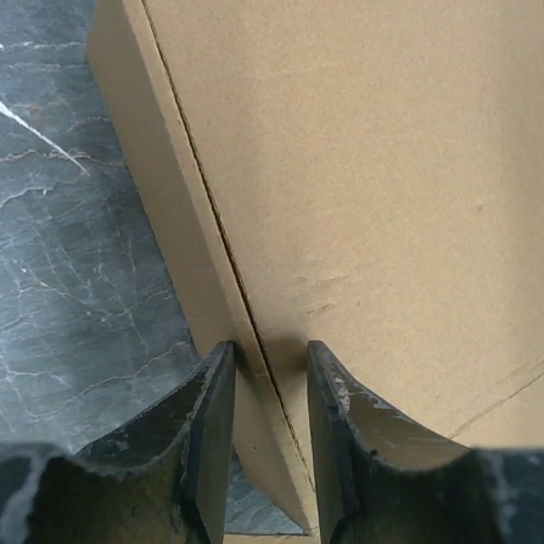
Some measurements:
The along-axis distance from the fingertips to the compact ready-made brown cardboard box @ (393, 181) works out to 5.4 cm.
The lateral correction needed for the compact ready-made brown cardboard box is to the right.
